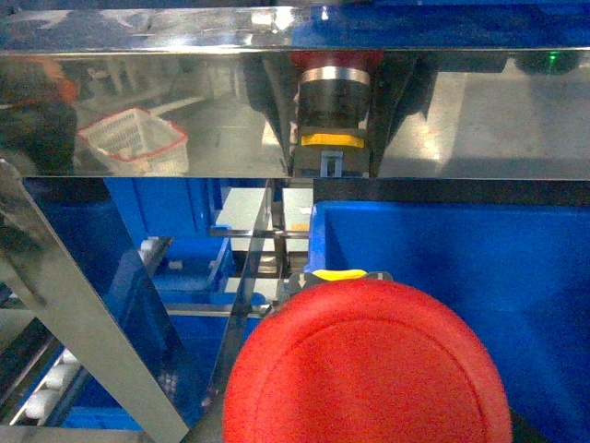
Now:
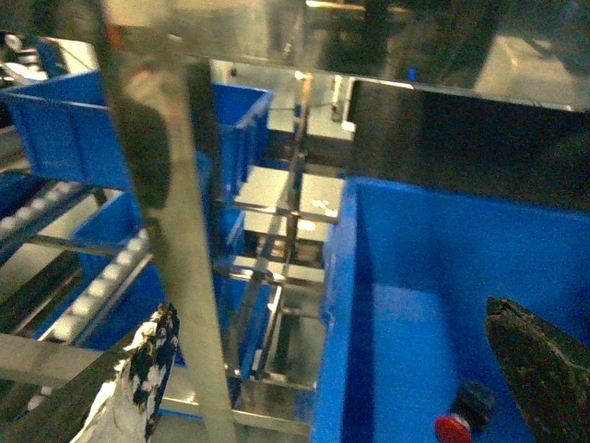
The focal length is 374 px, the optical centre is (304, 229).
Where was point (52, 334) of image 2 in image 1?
[24, 414]
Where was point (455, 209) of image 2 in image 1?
[433, 220]
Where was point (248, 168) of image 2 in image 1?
[222, 194]
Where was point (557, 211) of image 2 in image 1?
[541, 209]
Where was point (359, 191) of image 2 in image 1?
[328, 216]
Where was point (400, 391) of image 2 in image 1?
hidden
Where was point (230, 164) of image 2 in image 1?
[200, 196]
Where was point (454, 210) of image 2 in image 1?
[432, 222]
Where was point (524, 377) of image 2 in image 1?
on the gripper
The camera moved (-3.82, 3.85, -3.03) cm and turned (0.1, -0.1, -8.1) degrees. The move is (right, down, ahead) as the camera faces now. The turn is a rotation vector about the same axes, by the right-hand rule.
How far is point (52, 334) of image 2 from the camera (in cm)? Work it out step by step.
Same point in image 1: (24, 414)
Lens distortion: small
Corrected for the turn = (24, 414) rotated by (-0.1, 0.1, 8.1) degrees = (2, 373)
Parallax in x = 2 − 52 = -50 px
Pixels from centre = 2 − 304 = -302 px
Depth = (focal length × move right − pixels from centre × move ahead) / parallax = (374 × (-3.82) − (-302) × (-3.03)) / (-50) = (-1428.68 − 915.06) / (-50) = -2343.74 / (-50) = 46.9 cm
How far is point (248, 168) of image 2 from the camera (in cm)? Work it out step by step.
Same point in image 1: (222, 194)
Lens distortion: small
Corrected for the turn = (222, 194) rotated by (-0.1, 0.1, 8.1) degrees = (228, 184)
Parallax in x = 228 − 248 = -20 px
Pixels from centre = 228 − 304 = -76 px
Depth = (focal length × move right − pixels from centre × move ahead) / parallax = (374 × (-3.82) − (-76) × (-3.03)) / (-20) = (-1428.68 − 230.28) / (-20) = -1658.96 / (-20) = 82.9 cm
